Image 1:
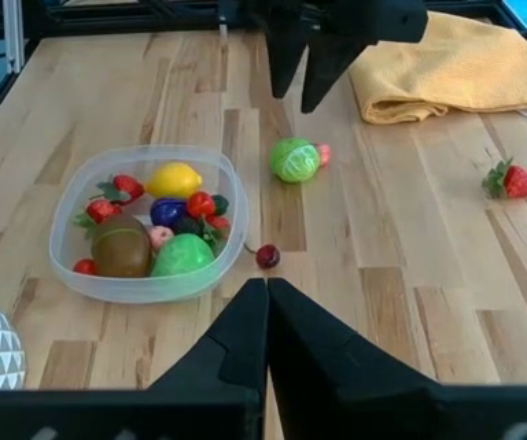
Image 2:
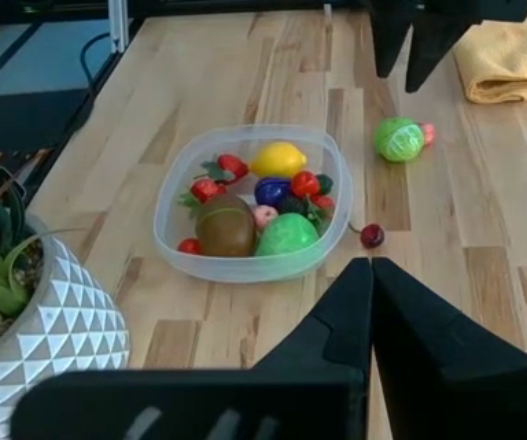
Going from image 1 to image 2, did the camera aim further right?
no
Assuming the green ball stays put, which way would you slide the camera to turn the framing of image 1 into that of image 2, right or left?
left
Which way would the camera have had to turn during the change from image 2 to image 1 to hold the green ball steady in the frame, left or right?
left
